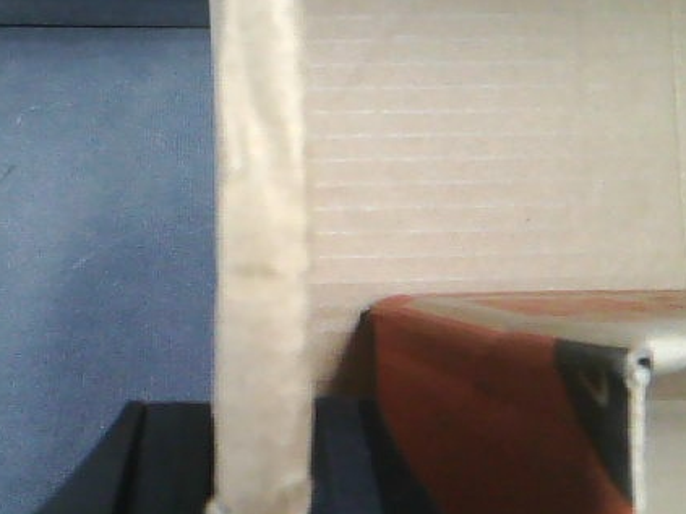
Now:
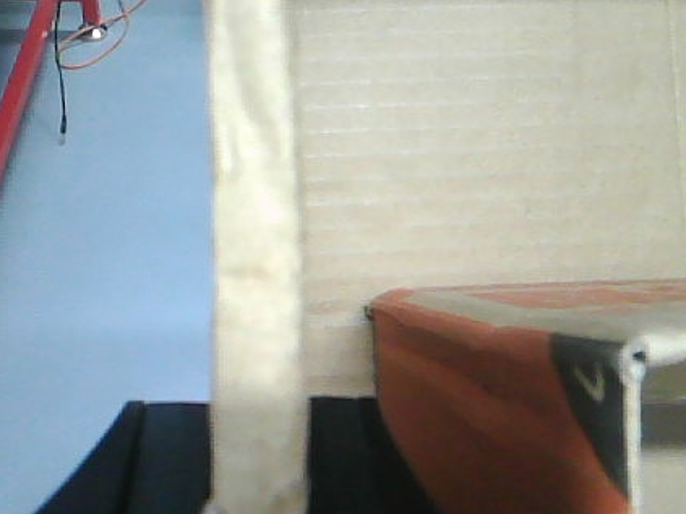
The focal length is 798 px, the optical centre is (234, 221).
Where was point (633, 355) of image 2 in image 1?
[638, 361]
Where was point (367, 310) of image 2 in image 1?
[367, 315]
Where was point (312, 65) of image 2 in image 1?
[312, 71]
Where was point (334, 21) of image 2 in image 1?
[335, 28]
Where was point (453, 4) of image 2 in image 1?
[453, 12]
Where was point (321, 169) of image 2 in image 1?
[321, 174]
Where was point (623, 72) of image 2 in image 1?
[622, 82]
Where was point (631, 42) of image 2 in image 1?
[630, 53]
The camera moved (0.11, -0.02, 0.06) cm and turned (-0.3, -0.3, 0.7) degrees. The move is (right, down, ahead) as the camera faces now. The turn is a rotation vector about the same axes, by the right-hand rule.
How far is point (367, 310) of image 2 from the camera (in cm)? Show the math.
Same point in image 1: (367, 315)
Lens distortion: small
With the camera's turn undone = (367, 315) rotated by (0.3, 0.3, -0.7) degrees = (372, 309)
Shift in x = 372 - 367 = 5 px, too small to triangulate
Depth by eye ~ 25.0 cm
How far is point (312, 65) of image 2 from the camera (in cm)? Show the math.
Same point in image 1: (312, 71)
Lens distortion: small
With the camera's turn undone = (312, 71) rotated by (0.3, 0.3, -0.7) degrees = (314, 66)
Shift in x = 314 - 312 = 2 px, too small to triangulate
Depth by eye ~ 27.3 cm
